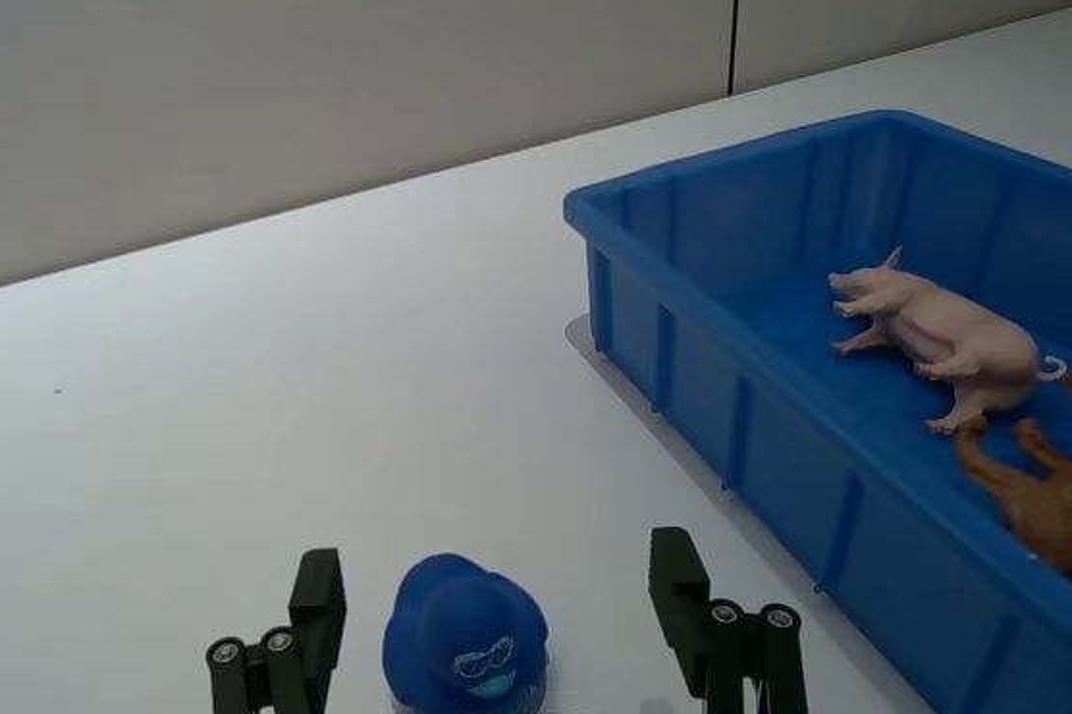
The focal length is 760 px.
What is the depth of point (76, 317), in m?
0.397
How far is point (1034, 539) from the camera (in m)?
0.215
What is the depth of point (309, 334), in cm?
37.9
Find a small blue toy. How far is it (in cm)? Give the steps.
Pixel: (467, 631)
Edge pixels: (382, 642), (546, 642)
Size in the image = 546 − 382 = 164 px
Physical size ≈ 4.5 cm
Depth = focal length × physical size ÷ size in the image = 760 × 4.5 ÷ 164 = 20.9 cm
